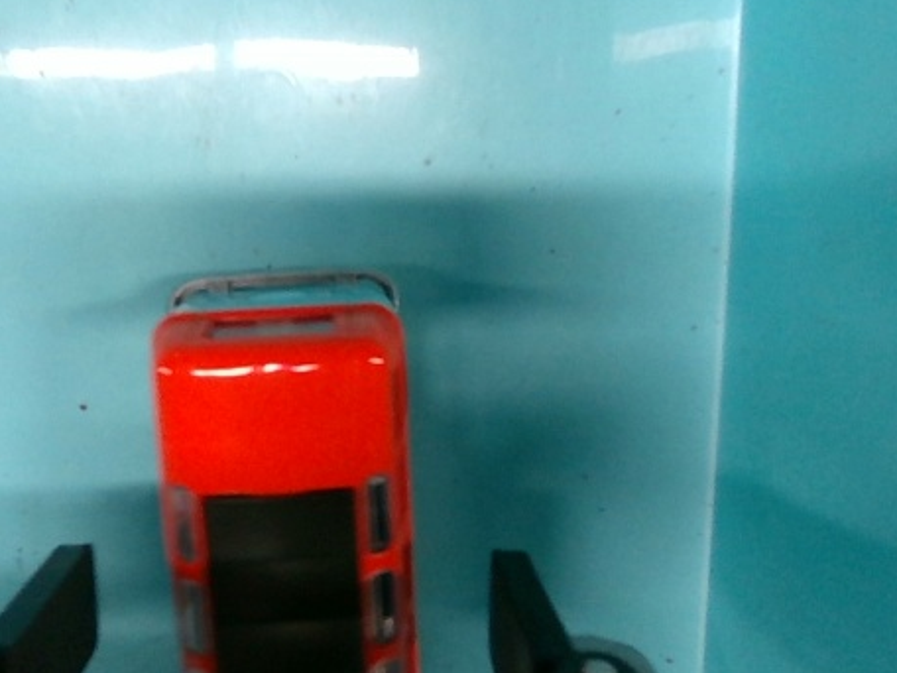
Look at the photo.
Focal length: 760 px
the bus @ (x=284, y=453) above/below tool axis (wrist cam) (m; use signs: + is down): -0.036
the bus lateral position vs fingertips (m; use signs: + is right): -0.001
